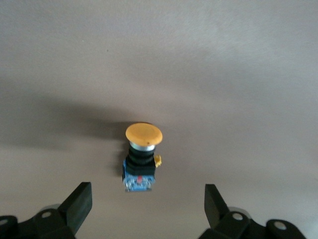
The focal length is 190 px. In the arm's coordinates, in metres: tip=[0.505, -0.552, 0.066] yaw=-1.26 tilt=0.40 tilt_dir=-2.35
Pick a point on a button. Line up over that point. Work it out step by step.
Button: at (140, 158)
Spot straight below the gripper: (142, 163)
Offset right in the picture ≈ -0.001 m
Offset up in the picture ≈ 0.007 m
Picture right, in the arm's axes = (cos(yaw), sin(yaw)) = (cos(-1.26), sin(-1.26)) = (0.306, -0.952)
Picture up, in the arm's axes = (-sin(yaw), cos(yaw)) = (0.952, 0.306)
Move = offset right · picture right + offset up · picture up = -0.001 · (0.306, -0.952) + 0.007 · (0.952, 0.306) = (0.006, 0.003) m
Target = tip + move = (0.505, -0.552) + (0.006, 0.003) = (0.511, -0.549) m
Distance to move = √(0.006² + 0.003²) = 0.007 m
Lined up to begin with (within 0.02 m)? 0.007 < 0.02, so yes
